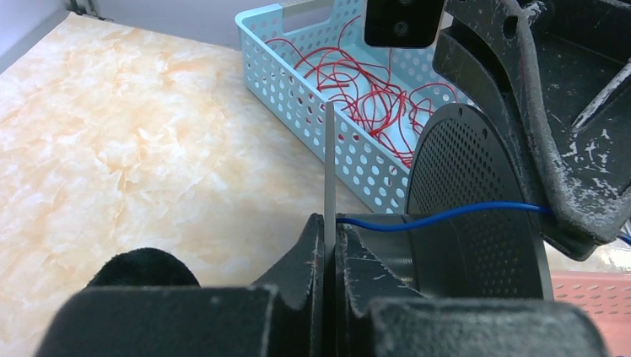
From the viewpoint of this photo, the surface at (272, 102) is 40.6 cm away.
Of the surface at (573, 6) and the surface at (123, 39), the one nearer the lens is the surface at (573, 6).
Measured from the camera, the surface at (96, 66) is 42.8 cm away.
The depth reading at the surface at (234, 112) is 41.4 cm.
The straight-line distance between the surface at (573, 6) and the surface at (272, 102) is 31.6 cm.
